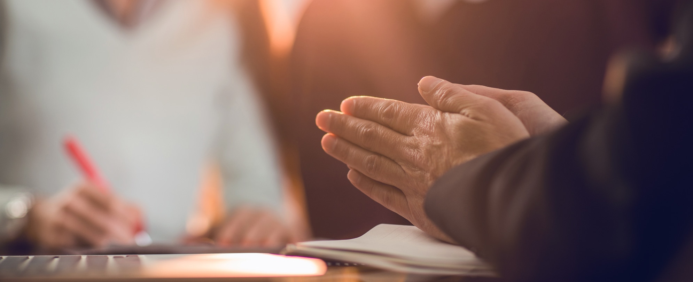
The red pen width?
1 centimeter
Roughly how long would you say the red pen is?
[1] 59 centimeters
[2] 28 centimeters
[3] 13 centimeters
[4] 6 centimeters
3
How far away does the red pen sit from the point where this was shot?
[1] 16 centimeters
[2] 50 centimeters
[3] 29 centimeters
2
